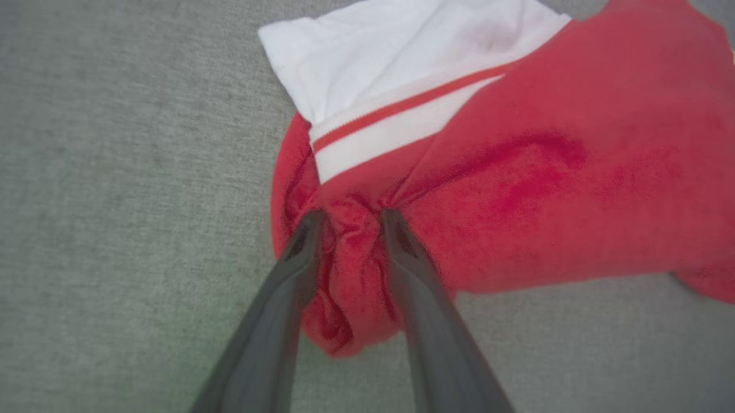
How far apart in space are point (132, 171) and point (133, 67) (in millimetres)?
41

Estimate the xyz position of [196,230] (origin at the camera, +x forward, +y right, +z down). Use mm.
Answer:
(100, -61, 12)

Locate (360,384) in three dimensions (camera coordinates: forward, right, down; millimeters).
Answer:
(106, -2, 71)

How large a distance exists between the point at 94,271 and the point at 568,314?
0.627 ft

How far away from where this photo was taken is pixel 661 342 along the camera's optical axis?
137 millimetres

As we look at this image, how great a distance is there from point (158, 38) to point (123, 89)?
0.03 m

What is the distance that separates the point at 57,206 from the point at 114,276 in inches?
1.23

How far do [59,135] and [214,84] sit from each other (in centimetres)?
5.7

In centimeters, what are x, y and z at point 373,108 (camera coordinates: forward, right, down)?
(10.4, 0.3, -3.3)

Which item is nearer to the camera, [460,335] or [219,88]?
[460,335]

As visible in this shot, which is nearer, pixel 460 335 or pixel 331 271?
pixel 460 335

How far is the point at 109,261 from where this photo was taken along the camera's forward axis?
93 millimetres

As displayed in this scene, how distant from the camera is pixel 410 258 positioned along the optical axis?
0.08 metres

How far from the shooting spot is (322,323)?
9.9 centimetres

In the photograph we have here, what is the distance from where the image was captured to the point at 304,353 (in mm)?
102

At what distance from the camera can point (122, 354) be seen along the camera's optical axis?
90 millimetres

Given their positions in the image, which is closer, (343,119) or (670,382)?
(343,119)

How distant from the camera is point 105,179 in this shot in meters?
0.10

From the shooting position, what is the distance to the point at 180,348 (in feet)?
0.31

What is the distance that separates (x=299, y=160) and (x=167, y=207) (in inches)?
1.95

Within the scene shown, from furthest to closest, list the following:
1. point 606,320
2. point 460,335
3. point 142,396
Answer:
point 606,320 → point 142,396 → point 460,335

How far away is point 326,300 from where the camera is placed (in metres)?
0.10

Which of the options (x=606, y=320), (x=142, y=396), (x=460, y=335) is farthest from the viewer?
(x=606, y=320)
